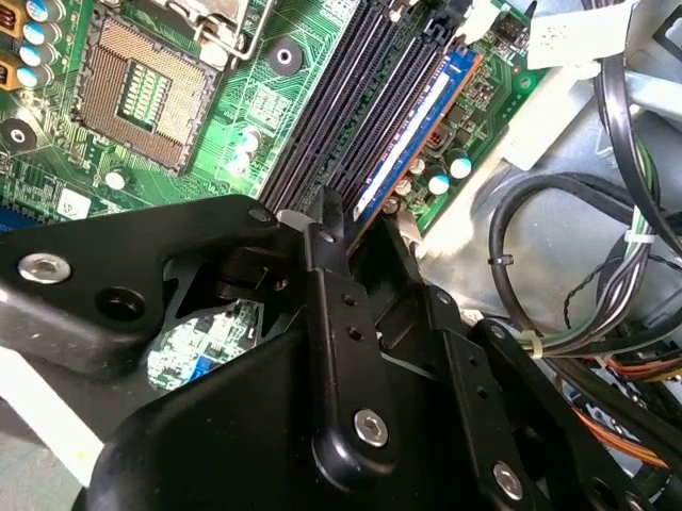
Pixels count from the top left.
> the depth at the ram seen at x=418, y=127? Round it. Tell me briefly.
Its depth is about 13 cm.
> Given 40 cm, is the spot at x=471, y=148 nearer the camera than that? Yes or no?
Yes.
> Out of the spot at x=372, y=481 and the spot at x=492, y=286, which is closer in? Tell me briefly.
I'd say the spot at x=372, y=481.
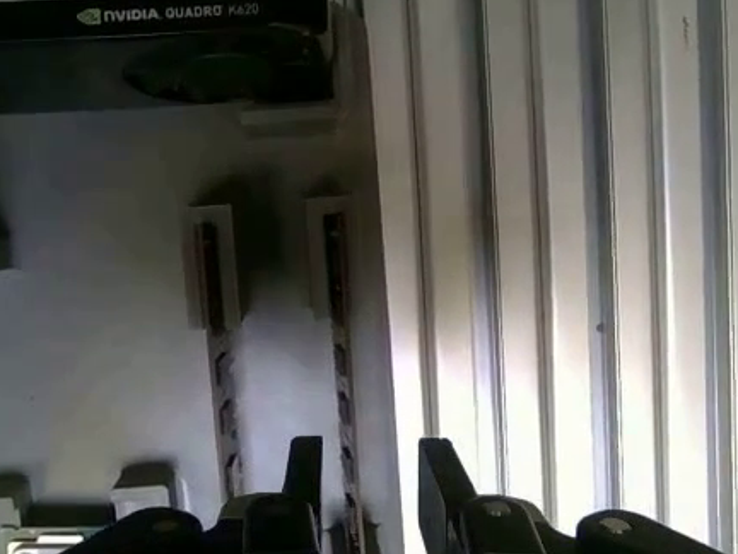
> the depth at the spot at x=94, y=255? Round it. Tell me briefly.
Its depth is about 21 cm.
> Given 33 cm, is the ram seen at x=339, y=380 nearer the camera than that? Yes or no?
Yes.
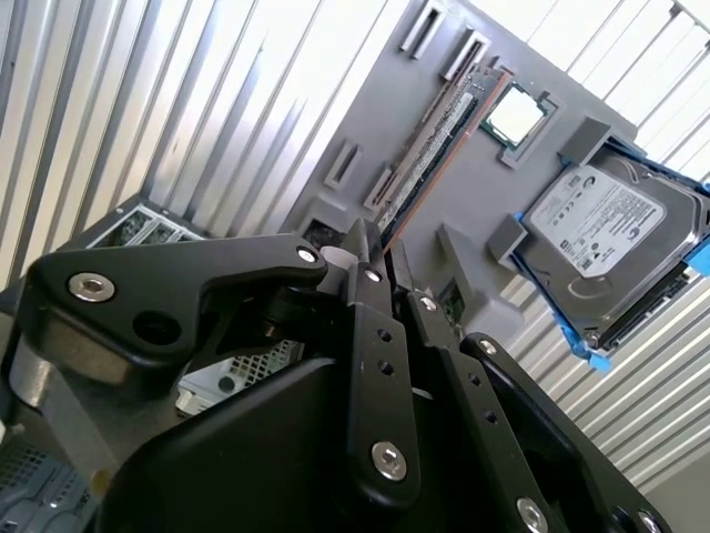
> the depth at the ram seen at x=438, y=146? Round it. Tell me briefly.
Its depth is about 14 cm.
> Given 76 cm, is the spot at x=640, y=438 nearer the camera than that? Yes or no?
Yes.
